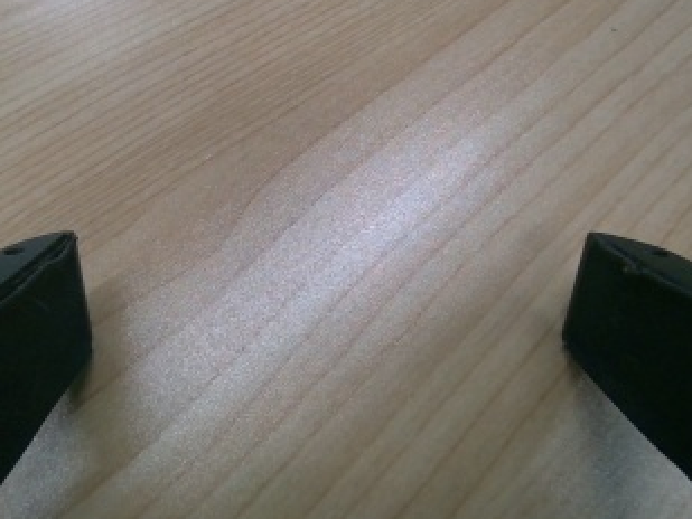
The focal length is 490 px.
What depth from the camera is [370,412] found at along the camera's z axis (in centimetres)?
9.3

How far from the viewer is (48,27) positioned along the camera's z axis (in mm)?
120

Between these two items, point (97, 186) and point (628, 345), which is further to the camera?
point (97, 186)

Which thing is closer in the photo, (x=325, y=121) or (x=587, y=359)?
(x=587, y=359)

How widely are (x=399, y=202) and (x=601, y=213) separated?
4.6 cm

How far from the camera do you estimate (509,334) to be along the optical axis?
102 millimetres

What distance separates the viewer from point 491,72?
129 mm

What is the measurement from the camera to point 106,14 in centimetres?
12.4

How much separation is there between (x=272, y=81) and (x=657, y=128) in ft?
0.31

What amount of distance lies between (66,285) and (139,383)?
26 mm

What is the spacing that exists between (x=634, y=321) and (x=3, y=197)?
0.12m

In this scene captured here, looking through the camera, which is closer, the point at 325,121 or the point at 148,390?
the point at 148,390

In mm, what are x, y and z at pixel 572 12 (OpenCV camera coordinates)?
(62, -69, 141)

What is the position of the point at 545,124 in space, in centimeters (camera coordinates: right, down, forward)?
(4.8, -3.3, 12.4)

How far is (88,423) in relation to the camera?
0.09 m

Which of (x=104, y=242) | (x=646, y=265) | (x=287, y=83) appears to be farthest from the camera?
(x=287, y=83)

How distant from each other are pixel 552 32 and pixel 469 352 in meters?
0.09

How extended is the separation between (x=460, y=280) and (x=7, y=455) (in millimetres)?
85

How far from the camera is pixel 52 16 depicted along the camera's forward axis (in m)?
0.12

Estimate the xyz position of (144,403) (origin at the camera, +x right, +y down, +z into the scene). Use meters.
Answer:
(-0.038, 0.027, 0.088)

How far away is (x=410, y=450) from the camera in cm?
9.1

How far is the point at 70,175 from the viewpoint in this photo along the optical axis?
0.343ft

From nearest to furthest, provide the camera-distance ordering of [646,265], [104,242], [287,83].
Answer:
[646,265] < [104,242] < [287,83]
